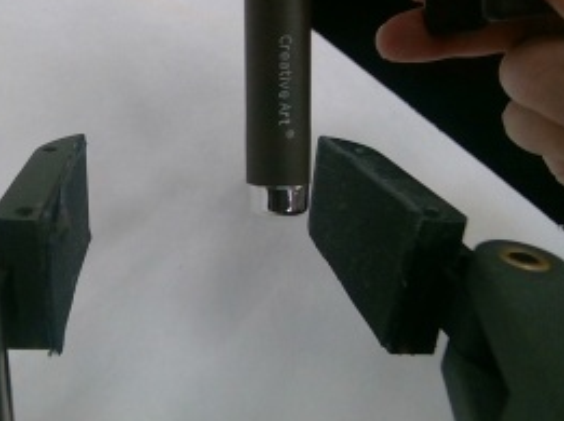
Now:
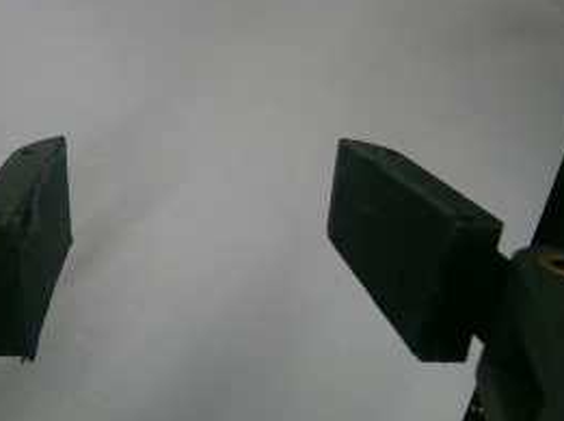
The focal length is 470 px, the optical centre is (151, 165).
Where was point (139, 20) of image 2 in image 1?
out of view
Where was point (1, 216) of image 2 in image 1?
on the gripper
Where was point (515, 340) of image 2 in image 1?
on the gripper
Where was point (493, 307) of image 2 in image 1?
on the gripper
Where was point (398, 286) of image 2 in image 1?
on the gripper
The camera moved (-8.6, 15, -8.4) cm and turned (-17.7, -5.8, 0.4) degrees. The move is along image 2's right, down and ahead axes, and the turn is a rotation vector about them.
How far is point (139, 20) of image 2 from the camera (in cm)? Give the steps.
Match in image 1: out of view, so can't triangulate
Depth ≈ 18.4 cm
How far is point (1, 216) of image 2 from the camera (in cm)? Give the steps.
Match in image 1: it moves with the camera, so can't triangulate
Depth ≈ 7.3 cm
